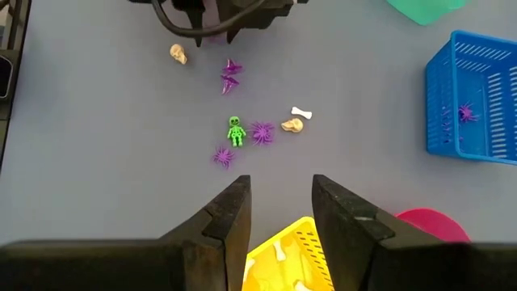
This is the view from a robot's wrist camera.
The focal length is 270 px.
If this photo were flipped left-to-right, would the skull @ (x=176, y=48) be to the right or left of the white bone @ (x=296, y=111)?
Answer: right
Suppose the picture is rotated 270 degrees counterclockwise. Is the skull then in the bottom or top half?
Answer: top
